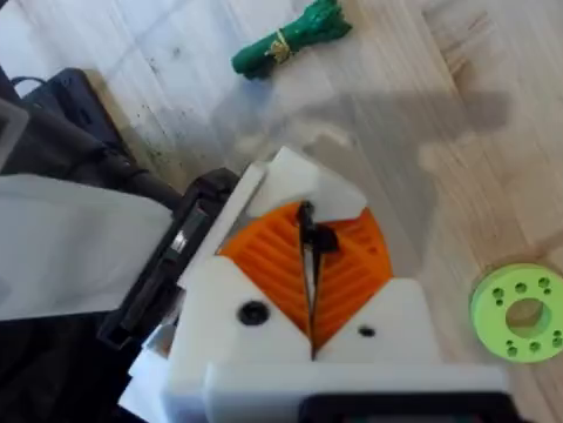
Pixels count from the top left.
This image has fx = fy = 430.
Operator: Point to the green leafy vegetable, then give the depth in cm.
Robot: (289, 42), 34.9 cm
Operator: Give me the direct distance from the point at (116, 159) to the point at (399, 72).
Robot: ~24.0 cm
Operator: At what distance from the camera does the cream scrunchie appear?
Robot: Can't see any cream scrunchie
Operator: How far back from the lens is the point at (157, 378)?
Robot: ~24.5 cm
